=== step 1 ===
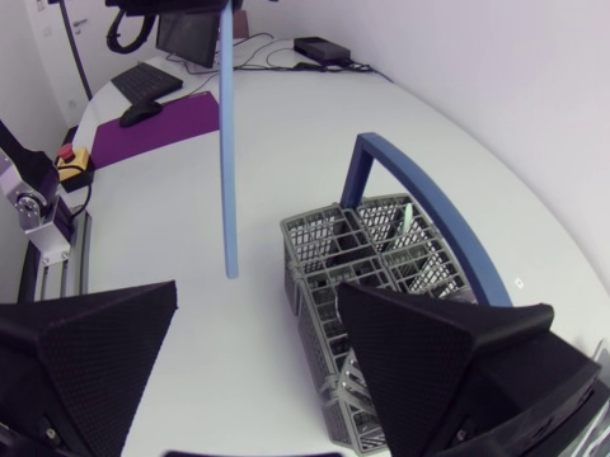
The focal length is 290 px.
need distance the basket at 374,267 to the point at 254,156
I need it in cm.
~37.3 centimeters
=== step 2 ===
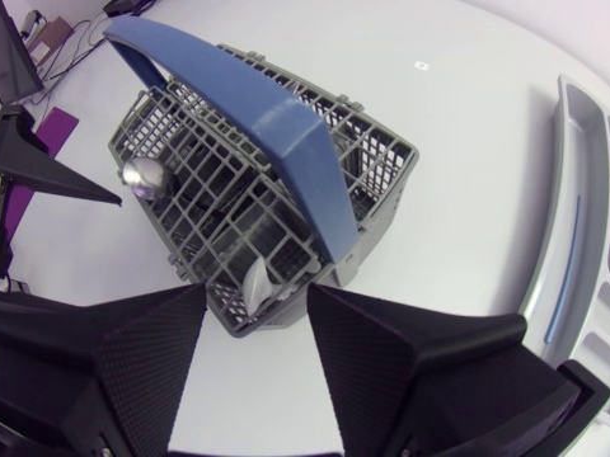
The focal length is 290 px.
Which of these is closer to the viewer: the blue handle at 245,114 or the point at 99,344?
the point at 99,344
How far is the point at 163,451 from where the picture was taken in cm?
~6.4 centimeters
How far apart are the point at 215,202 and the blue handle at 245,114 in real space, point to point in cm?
~10.1 centimeters
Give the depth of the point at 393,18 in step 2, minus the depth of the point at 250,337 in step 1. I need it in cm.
5.4 centimeters
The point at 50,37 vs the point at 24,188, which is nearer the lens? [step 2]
the point at 24,188
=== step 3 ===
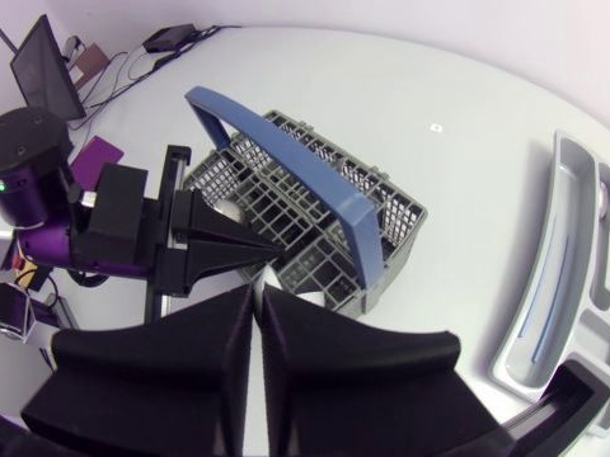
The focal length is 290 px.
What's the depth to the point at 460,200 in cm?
~34.8 centimeters
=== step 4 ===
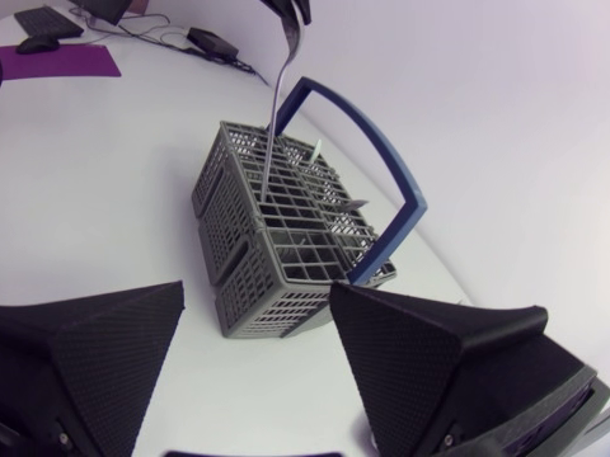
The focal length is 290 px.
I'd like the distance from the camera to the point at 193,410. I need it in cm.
~19.9 centimeters
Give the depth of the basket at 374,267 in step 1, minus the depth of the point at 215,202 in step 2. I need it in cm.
8.0 centimeters
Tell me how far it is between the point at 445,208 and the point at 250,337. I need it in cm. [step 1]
~25.7 centimeters
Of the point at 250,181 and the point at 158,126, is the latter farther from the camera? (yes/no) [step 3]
yes
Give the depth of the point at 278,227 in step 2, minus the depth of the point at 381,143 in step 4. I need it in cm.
-6.4 centimeters
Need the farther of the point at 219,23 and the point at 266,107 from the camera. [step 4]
the point at 219,23
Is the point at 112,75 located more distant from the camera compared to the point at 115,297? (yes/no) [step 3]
yes
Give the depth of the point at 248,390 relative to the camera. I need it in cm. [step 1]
~27.5 centimeters
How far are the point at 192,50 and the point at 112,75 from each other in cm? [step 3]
~48.0 centimeters
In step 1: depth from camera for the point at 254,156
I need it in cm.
~53.7 centimeters
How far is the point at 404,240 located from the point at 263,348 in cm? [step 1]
~19.3 centimeters
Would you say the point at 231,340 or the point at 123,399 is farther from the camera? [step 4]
the point at 231,340
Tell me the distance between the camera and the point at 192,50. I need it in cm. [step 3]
~76.4 centimeters
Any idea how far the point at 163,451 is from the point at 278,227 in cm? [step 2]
~11.9 centimeters
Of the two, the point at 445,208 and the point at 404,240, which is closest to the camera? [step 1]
the point at 445,208
